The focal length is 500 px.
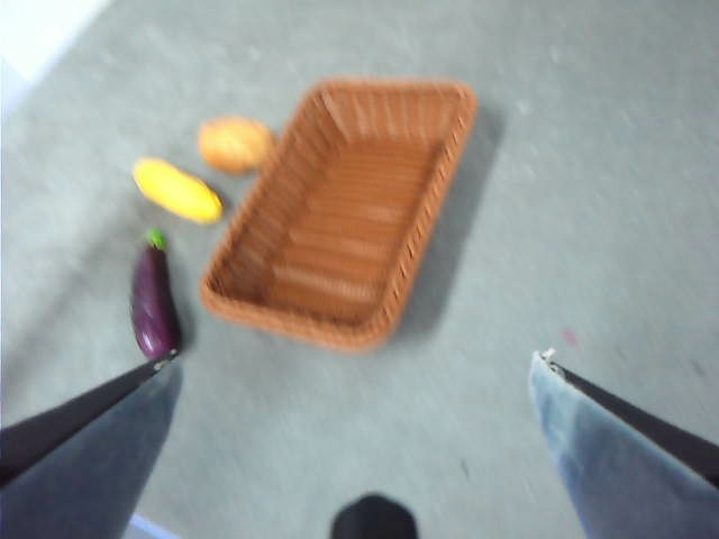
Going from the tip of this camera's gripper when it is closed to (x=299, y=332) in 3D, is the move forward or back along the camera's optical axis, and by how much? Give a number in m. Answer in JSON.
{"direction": "forward", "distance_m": 0.271}

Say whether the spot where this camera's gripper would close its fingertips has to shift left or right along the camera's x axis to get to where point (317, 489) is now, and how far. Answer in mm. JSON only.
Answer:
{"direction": "left", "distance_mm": 40}

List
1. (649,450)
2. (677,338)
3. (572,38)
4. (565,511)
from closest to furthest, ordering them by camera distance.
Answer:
1. (649,450)
2. (565,511)
3. (677,338)
4. (572,38)

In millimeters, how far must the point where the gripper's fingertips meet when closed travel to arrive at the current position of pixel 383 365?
307

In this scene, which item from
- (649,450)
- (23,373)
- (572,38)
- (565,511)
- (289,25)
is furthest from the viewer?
(289,25)

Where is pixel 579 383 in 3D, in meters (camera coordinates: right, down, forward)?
(0.047, 0.026, 0.113)

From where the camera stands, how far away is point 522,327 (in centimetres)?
42.0

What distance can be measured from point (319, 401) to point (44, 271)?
40.2 centimetres

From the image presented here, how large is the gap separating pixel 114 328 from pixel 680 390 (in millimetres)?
521

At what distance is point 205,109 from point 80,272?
26.7 cm

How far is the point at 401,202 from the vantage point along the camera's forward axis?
0.503 m

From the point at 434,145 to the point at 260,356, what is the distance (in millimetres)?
278

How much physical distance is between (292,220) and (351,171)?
0.280 ft

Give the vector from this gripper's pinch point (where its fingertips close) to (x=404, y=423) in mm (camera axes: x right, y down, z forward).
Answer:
(29, 99, 271)

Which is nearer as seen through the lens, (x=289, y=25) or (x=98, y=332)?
(x=98, y=332)

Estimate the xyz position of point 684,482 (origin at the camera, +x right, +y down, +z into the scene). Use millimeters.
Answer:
(50, 34, 80)

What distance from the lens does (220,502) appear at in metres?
0.412

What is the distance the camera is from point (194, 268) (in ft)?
1.807

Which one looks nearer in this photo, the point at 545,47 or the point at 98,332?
the point at 98,332

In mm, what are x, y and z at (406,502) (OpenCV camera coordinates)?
(28, 173, 375)

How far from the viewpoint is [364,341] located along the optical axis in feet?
1.262

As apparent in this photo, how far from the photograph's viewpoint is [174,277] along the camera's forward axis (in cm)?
55.1

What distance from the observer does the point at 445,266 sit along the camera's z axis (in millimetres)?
467

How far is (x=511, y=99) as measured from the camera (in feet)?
1.816

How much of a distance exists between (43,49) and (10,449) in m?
1.001

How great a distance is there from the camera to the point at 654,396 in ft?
1.213
